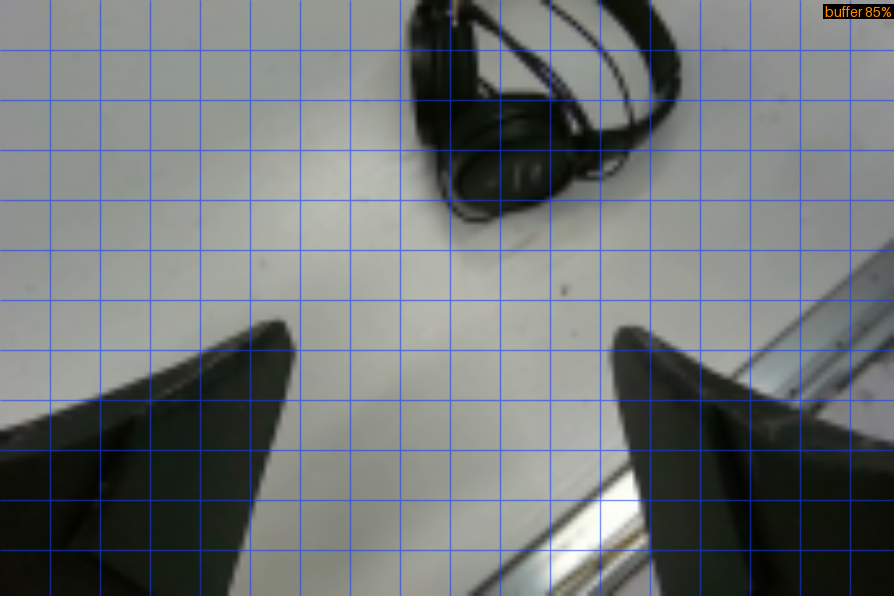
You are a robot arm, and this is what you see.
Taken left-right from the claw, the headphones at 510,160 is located 0.025 m to the right.
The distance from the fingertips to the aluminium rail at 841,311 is 0.289 m.
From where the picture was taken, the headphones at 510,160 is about 0.290 m away.
